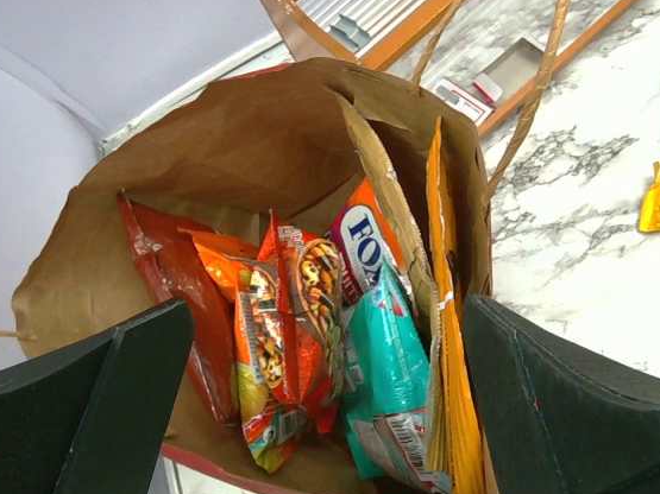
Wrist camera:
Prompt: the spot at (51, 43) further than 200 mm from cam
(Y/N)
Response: Y.

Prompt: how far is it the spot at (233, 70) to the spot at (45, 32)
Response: Around 218 mm.

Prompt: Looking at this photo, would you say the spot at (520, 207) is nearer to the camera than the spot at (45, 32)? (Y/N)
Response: Y.

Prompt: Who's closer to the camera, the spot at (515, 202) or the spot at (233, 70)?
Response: The spot at (515, 202).

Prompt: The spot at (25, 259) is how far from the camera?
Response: Around 463 mm.

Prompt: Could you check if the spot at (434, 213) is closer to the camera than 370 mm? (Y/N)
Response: Y.

